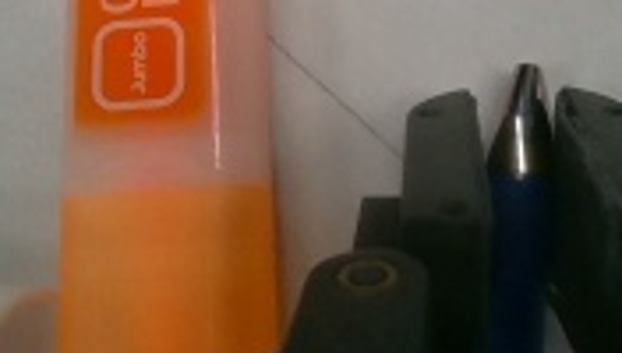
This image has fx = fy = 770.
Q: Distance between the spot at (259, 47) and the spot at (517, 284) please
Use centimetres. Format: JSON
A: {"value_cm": 4.8}
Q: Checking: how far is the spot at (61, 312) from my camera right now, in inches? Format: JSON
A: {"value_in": 4.1}
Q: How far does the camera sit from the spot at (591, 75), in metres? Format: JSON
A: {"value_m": 0.108}
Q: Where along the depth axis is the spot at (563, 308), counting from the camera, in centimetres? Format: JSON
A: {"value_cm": 8.3}
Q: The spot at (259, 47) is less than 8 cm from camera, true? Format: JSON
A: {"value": false}
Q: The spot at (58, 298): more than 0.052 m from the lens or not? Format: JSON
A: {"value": true}
